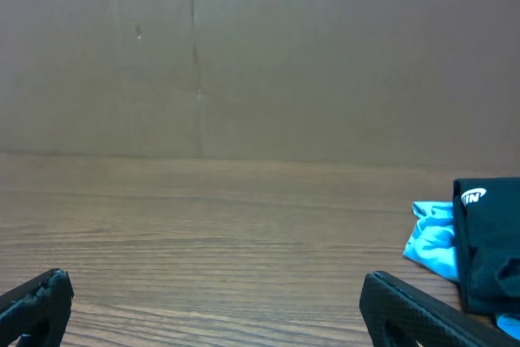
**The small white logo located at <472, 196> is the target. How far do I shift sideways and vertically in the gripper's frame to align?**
Right by 11.3 in, then down by 3.8 in.

